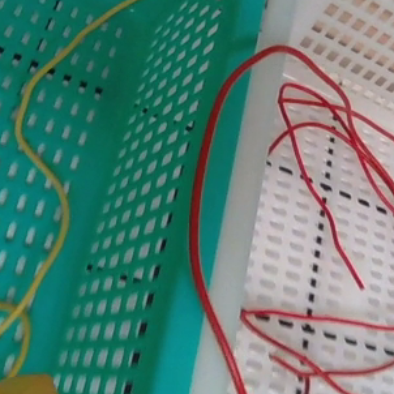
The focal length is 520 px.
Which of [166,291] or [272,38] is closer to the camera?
[166,291]

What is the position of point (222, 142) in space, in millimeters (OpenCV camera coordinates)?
(10, -21, 203)

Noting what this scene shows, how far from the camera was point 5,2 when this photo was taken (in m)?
0.30

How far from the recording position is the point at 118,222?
0.24 meters

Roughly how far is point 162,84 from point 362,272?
177 mm

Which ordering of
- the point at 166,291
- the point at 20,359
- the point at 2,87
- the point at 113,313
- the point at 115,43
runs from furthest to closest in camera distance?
the point at 115,43
the point at 2,87
the point at 20,359
the point at 113,313
the point at 166,291

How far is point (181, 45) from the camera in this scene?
267 mm

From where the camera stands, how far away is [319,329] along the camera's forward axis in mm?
307

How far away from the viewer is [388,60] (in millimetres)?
339

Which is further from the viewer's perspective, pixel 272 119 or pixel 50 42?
pixel 50 42

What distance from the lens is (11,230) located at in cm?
26.6

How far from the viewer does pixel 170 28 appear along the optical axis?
294 millimetres

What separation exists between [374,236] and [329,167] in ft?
0.19

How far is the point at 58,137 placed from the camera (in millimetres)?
288

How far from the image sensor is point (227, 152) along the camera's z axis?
0.20 m

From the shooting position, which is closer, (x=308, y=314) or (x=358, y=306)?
(x=308, y=314)

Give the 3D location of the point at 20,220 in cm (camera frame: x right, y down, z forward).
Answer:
(-8.7, 1.2, 26.7)

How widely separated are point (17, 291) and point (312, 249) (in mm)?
172

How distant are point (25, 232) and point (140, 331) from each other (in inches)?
4.13

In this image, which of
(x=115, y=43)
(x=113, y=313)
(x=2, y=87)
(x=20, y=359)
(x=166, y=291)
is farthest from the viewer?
(x=115, y=43)

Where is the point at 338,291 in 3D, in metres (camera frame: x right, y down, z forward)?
(0.090, 0.060, 0.320)

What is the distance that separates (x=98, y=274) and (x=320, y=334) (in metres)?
0.14

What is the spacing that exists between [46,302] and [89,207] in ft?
0.17
